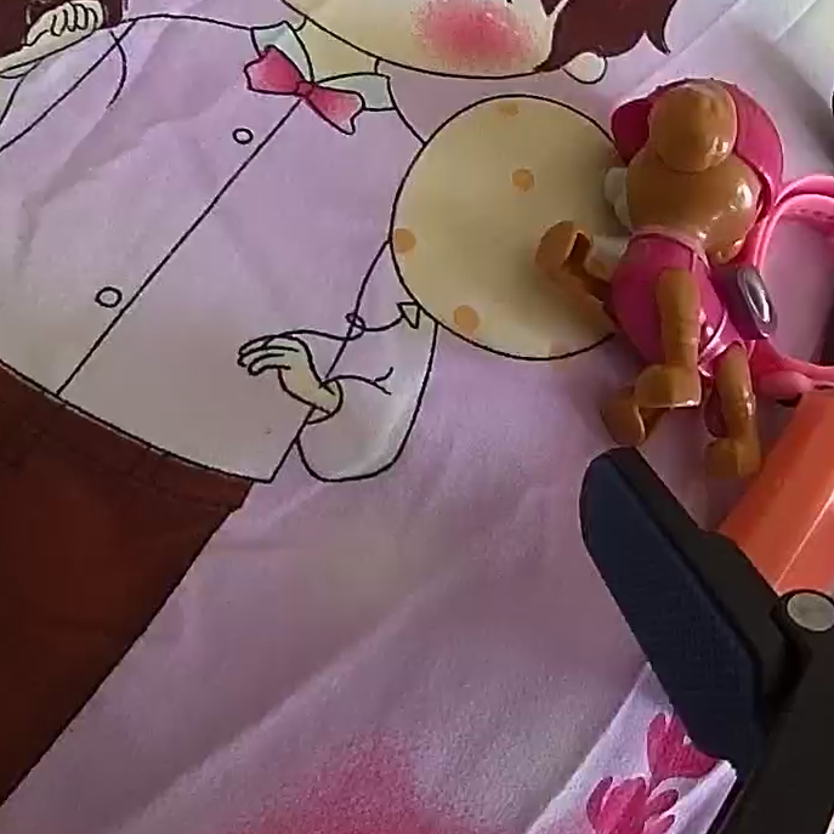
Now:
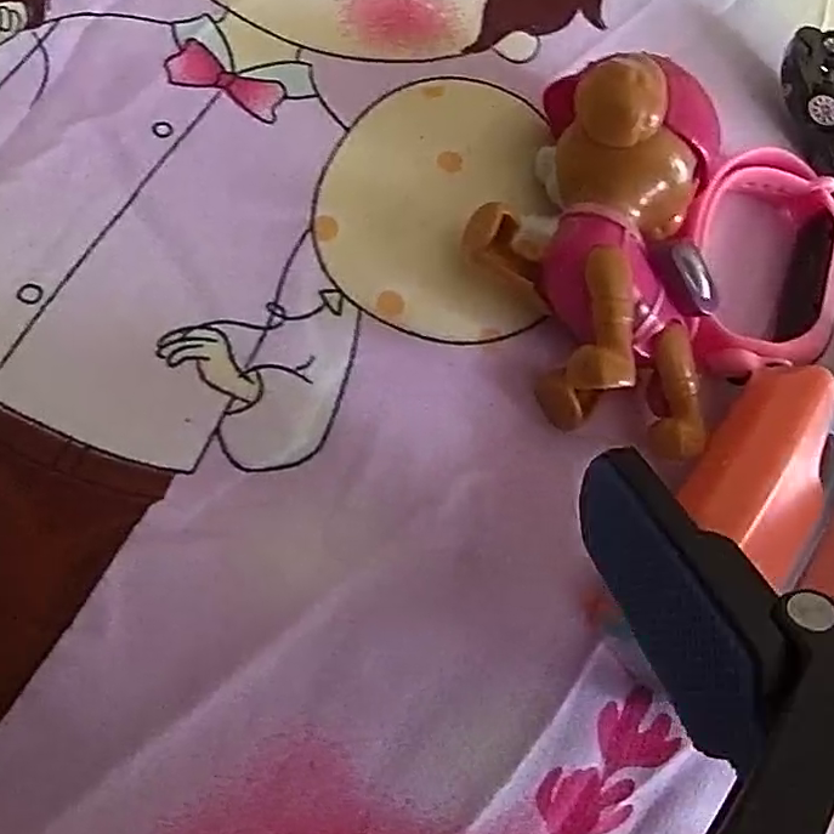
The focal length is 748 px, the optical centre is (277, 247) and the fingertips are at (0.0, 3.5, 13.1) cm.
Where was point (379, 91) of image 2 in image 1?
[455, 106]
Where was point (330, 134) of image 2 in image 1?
[408, 147]
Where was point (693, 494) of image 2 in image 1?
[746, 513]
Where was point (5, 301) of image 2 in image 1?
[83, 304]
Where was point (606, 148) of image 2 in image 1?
[679, 173]
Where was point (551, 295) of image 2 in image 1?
[620, 314]
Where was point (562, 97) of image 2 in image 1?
[634, 120]
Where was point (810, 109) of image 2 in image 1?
out of view
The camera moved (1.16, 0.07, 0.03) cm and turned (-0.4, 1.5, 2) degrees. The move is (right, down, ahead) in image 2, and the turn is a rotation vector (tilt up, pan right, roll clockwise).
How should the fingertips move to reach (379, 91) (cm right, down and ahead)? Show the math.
In image 1: (455, 106)
Lens distortion: small
Corrected for the turn = (455, 106) rotated by (0.4, -1.5, -2) degrees = (430, 96)
Disparity in x = 430 - 379 = 51 px
Pixels from centre = 430 - 277 = 153 px
Depth = (focal length × move right - pixels from centre × move ahead) / disparity = (748 × 1.16 - 153 × 0.03) / 51 = (867.68 - 4.59) / 51 = 863.09 / 51 = 16.9 cm
Right of the camera = (x - centre x) × depth / focal length = (379 - 277) × 16.9 / 748 = 2.3 cm
Down from the camera = (y - centre y) × depth / focal length = (91 - 247) × 16.9 / 748 = -3.5 cm
Offset = (right, down, depth) - fingertips = (2.3, -3.5, 16.9) - (0.0, 3.5, 13.1) = (2.3, -7.0, 3.8) cm
Would closing now pinch that exact spot? no
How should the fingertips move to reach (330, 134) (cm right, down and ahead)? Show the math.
In image 1: (408, 147)
Lens distortion: small
Corrected for the turn = (408, 147) rotated by (0.4, -1.5, -2) degrees = (384, 138)
Disparity in x = 384 - 330 = 54 px
Pixels from centre = 384 - 277 = 107 px
Depth = (focal length × move right - pixels from centre × move ahead) / disparity = (748 × 1.16 - 107 × 0.03) / 54 = (867.68 - 3.21) / 54 = 864.47 / 54 = 16.0 cm
Right of the camera = (x - centre x) × depth / focal length = (330 - 277) × 16.0 / 748 = 1.1 cm
Down from the camera = (y - centre y) × depth / focal length = (134 - 247) × 16.0 / 748 = -2.4 cm
Offset = (right, down, depth) - fingertips = (1.1, -2.4, 16.0) - (0.0, 3.5, 13.1) = (1.1, -5.9, 2.9) cm
Would closing now pinch that exact spot? no
